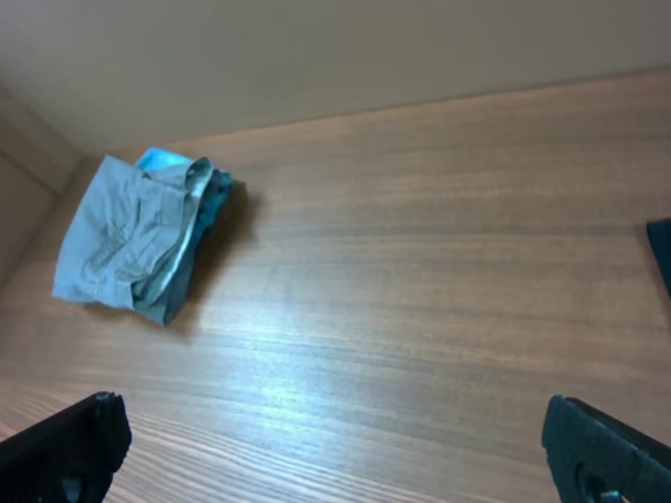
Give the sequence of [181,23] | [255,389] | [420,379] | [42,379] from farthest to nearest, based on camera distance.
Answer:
[42,379] → [181,23] → [255,389] → [420,379]

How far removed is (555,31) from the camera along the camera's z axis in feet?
1.736

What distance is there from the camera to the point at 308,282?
583 mm

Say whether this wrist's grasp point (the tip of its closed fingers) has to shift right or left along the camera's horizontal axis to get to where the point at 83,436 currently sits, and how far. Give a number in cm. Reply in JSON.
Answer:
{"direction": "left", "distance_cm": 4.5}

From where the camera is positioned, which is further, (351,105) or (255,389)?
(351,105)

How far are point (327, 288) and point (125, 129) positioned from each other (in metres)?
0.610

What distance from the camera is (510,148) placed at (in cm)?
56.5

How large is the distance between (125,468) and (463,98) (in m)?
0.658

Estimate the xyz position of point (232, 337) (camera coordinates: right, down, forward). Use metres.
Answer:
(-0.133, 0.111, 0.587)

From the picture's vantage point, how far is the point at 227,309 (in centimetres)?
61.5

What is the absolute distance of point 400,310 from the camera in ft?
1.676

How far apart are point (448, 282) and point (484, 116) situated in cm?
25.2

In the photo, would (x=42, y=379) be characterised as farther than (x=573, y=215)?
Yes

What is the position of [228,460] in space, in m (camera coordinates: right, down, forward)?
(-0.118, 0.231, 0.501)

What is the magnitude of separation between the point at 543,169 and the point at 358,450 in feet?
1.238

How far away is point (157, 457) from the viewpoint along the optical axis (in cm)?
53.9

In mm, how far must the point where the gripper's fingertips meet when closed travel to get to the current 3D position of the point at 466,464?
368

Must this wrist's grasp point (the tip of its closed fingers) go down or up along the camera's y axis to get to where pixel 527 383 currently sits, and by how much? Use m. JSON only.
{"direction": "down", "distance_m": 0.088}

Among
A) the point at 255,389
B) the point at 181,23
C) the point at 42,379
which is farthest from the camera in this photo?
the point at 42,379

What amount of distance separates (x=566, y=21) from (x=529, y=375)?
0.399 m

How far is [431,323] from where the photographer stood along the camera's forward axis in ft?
1.603

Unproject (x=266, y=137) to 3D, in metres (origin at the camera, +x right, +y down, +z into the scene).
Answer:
(-0.119, -0.196, 0.781)

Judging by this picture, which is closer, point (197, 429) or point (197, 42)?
point (197, 429)

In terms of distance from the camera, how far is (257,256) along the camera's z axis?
0.644 meters

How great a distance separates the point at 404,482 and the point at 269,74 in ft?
1.896

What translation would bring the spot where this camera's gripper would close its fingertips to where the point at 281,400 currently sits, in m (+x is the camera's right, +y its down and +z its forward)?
(-0.061, 0.134, 0.418)

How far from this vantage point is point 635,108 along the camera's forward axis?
0.525 meters
